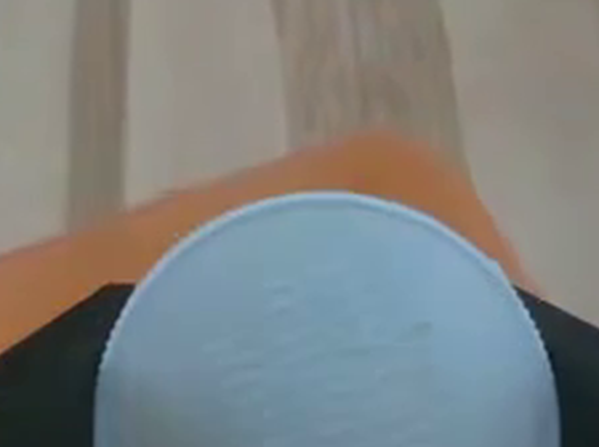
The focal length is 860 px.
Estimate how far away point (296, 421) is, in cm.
7.9
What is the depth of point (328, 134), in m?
0.230
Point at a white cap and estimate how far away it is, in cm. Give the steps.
Location: (331, 405)
Edge pixels: (97, 416), (555, 416)
Size in the image = 555 - 97 = 458 px
True size ≈ 4.3 cm
Depth = focal length × true size / size in the image = 860 × 4.3 / 458 = 8.1 cm
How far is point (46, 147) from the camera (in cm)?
23.2
